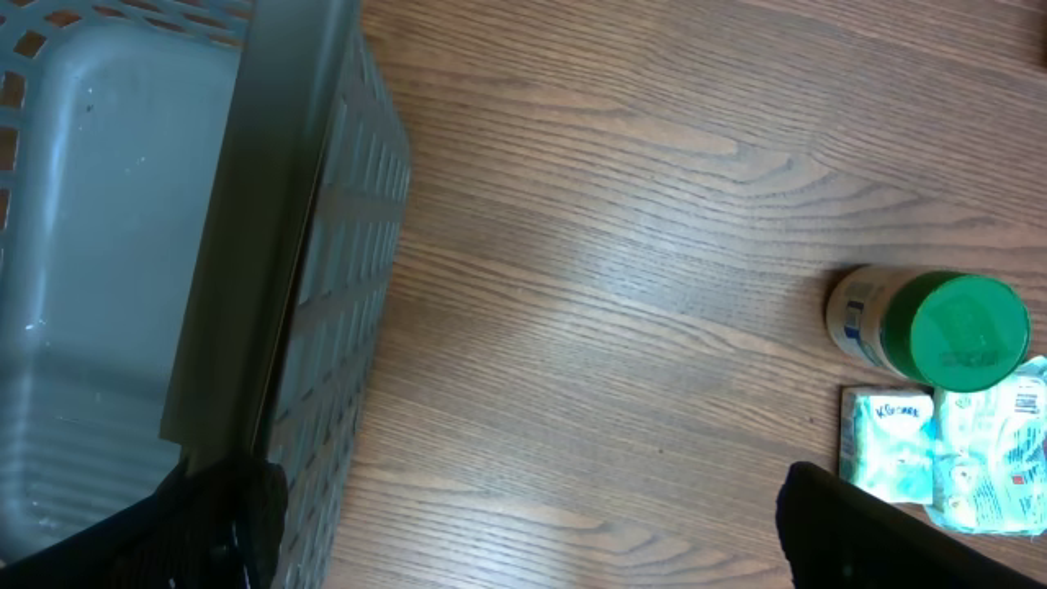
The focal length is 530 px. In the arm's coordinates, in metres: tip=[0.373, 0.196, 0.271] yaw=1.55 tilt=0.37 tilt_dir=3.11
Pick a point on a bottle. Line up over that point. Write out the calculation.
Bottle: at (936, 324)
Going straight down, the gripper lands at: (521, 308)
Error right in the image: about 0.225 m
Error up in the image: about 0.005 m (measured in the arm's xy plane; from this camera angle, the point appears below the landing spot)
Image right, in the arm's axes = (cos(yaw), sin(yaw)) = (cos(1.55), sin(1.55)) = (0.021, 1.000)
Image up, in the arm's axes = (-sin(yaw), cos(yaw)) = (-1.000, 0.021)
Move = error right * image right + error up * image up = 0.225 * (0.021, 1.000) + 0.005 * (-1.000, 0.021) = (0.000, 0.225) m
Goal = tip + move = (0.373, 0.196) + (0.000, 0.225) = (0.373, 0.421) m
Length of the move = sqrt(0.000^2 + 0.225^2) = 0.225 m
Lined up already (within 0.02 m)? 0.225 >= 0.02, so no
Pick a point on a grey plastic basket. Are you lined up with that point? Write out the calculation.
Grey plastic basket: at (205, 157)
Going straight down, the gripper lands at: (521, 308)
Error right in the image: about -0.212 m
Error up in the image: about 0.100 m
Image right, in the arm's axes = (cos(yaw), sin(yaw)) = (cos(1.55), sin(1.55)) = (0.021, 1.000)
Image up, in the arm's axes = (-sin(yaw), cos(yaw)) = (-1.000, 0.021)
Move = error right * image right + error up * image up = -0.212 * (0.021, 1.000) + 0.100 * (-1.000, 0.021) = (-0.104, -0.210) m
Goal = tip + move = (0.373, 0.196) + (-0.104, -0.210) = (0.269, -0.014) m
Length of the move = sqrt((-0.104)^2 + (-0.210)^2) = 0.234 m
Lined up (within 0.02 m)? 0.234 >= 0.02, so no
